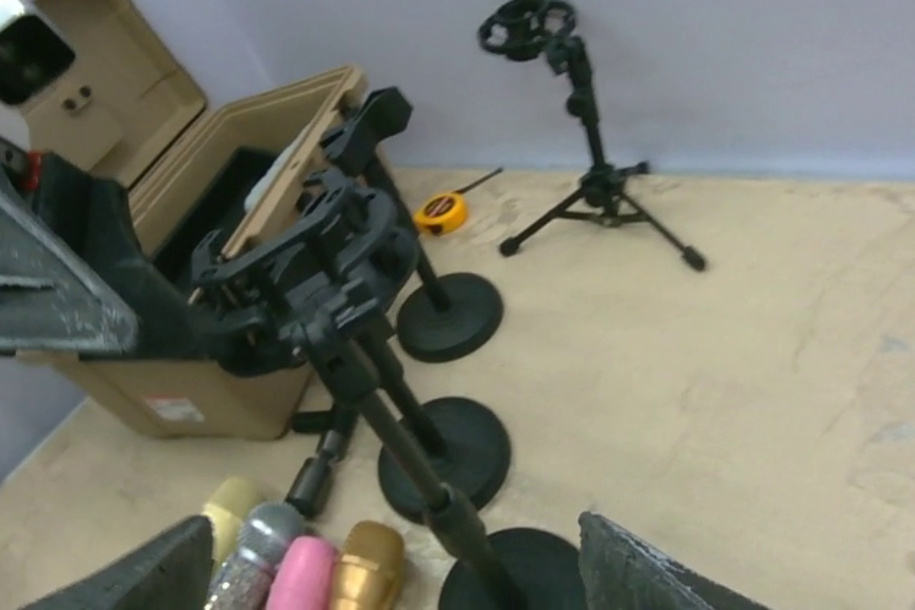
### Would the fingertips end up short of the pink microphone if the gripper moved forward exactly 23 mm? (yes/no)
yes

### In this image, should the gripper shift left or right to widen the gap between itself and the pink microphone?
right

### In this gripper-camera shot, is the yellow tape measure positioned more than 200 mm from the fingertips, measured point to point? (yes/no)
yes

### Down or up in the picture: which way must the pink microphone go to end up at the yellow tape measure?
up

